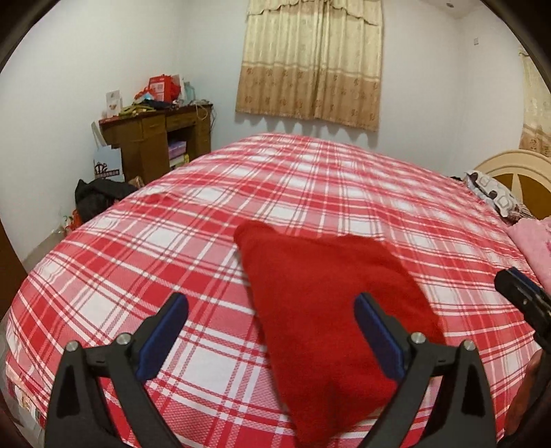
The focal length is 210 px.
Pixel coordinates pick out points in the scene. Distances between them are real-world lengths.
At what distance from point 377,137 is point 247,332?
2.189 meters

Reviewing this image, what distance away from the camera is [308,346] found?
15.4 centimetres

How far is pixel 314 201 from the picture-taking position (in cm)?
46.8

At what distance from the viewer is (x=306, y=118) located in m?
1.776

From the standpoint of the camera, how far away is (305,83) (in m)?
1.595

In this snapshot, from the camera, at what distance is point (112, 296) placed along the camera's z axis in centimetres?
20.1

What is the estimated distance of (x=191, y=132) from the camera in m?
1.856

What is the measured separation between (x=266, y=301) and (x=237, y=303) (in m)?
0.047

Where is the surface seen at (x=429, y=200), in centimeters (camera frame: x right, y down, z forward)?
(56.3, -12.1, 57.5)

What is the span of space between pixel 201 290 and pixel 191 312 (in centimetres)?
3.3

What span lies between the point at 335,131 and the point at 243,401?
2.191 meters

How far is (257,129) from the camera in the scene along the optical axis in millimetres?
2053

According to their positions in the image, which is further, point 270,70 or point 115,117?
point 270,70

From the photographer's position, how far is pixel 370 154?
3.413 feet

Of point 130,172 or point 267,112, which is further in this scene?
point 267,112

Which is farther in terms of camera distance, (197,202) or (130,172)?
(130,172)

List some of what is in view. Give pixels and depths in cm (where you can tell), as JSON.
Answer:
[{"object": "folded red garment", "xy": [331, 310]}, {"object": "plaid bed", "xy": [172, 248], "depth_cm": 29.1}]

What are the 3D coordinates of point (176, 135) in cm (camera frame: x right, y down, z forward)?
(-93.7, -99.9, 181.3)
